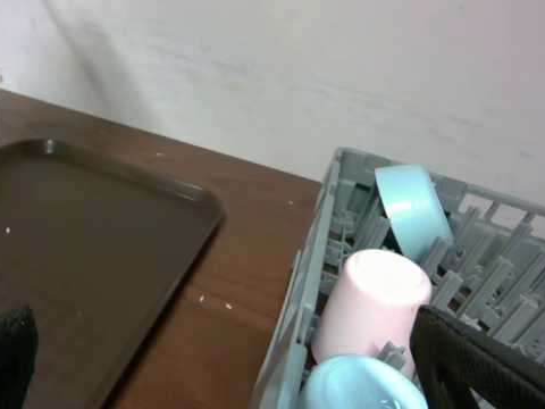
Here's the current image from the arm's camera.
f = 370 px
- distance camera to the pink cup (m): 0.234
- the small light-blue bowl seen at [409, 199] distance from fingertips (m): 0.333
- fingertips to the grey rack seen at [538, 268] along approach axis (m): 0.229
- the pink cup lateral side vs the fingertips: right
